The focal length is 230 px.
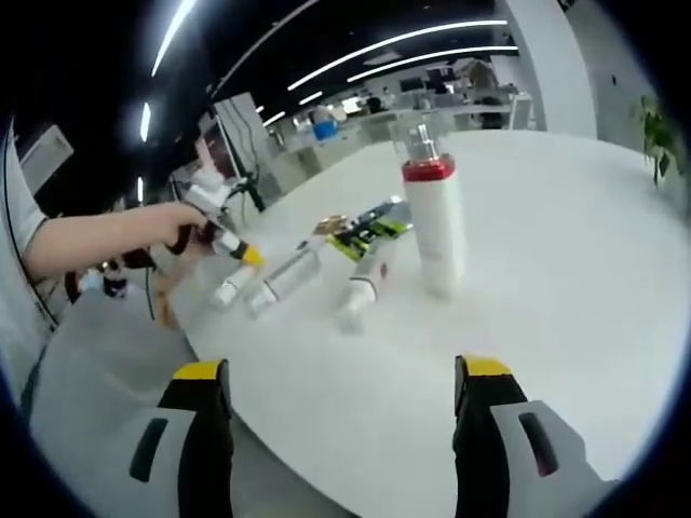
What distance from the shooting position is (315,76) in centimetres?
384.9

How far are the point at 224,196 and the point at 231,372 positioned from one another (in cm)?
27.8

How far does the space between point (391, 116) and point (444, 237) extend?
78.05 inches

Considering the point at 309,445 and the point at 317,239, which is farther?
the point at 317,239

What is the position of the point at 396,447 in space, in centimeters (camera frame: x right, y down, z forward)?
(3.9, 13.2, 11.9)

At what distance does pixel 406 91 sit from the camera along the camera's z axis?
145.92 inches

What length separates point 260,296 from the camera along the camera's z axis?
0.980ft

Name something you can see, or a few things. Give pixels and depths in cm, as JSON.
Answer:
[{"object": "white pump bottle", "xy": [432, 215], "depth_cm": 16.6}]

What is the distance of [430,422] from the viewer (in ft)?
0.41

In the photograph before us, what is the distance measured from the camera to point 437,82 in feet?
10.55

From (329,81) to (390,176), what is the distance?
5.05 m

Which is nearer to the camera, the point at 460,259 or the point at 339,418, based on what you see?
the point at 339,418

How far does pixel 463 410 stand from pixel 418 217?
147 mm

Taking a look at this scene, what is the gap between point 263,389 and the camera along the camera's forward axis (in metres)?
0.20

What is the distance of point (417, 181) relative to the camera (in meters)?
0.16

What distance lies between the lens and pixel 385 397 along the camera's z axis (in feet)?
0.51

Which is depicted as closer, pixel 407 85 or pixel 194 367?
pixel 194 367

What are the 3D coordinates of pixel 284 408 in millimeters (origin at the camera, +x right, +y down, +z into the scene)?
(-52, 135, 173)
